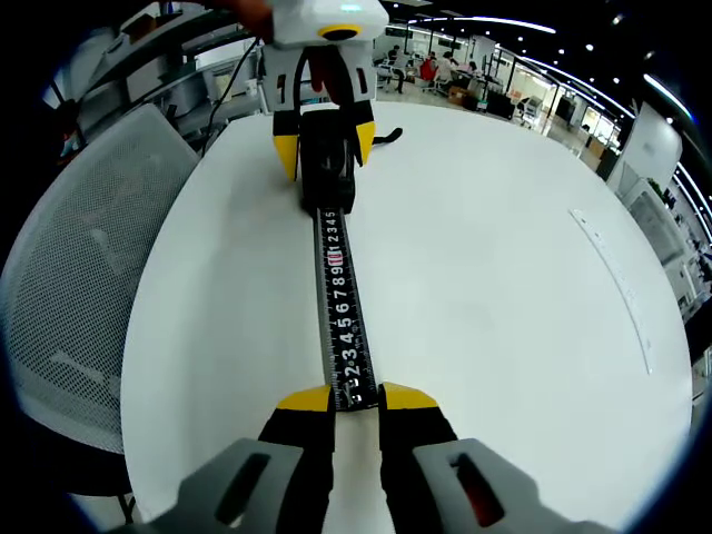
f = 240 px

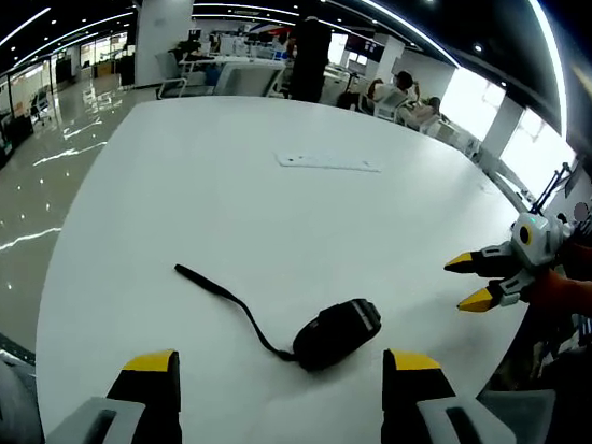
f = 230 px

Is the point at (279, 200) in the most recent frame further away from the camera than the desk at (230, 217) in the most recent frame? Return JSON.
{"value": true}
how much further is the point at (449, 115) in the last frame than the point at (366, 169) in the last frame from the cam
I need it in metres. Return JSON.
{"value_m": 3.703}
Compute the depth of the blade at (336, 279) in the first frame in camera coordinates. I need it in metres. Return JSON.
{"value_m": 0.156}
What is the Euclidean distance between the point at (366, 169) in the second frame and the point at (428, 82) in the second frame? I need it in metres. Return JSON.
{"value_m": 6.033}
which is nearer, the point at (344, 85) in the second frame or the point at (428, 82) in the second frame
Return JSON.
{"value": "point at (344, 85) in the second frame"}
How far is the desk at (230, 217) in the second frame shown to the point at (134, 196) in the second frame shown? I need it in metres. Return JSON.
{"value_m": 0.194}
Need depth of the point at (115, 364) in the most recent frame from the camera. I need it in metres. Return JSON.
{"value_m": 0.153}
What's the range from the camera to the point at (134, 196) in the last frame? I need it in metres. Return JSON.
{"value_m": 0.334}
